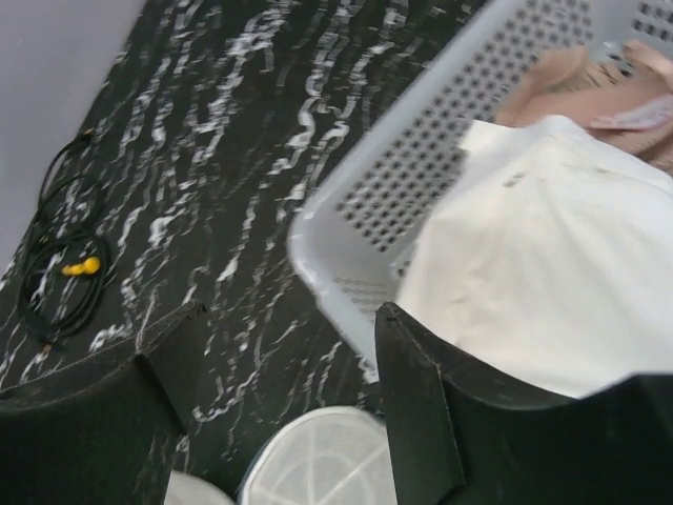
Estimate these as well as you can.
[INFO] distance camera to the peach ribbed garment at (645, 95): 30.2 centimetres
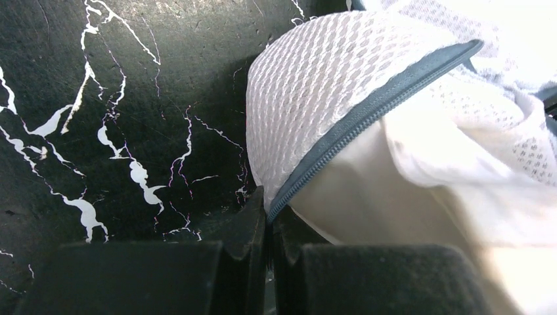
[INFO] distance camera to point (51, 128): 13.5 centimetres
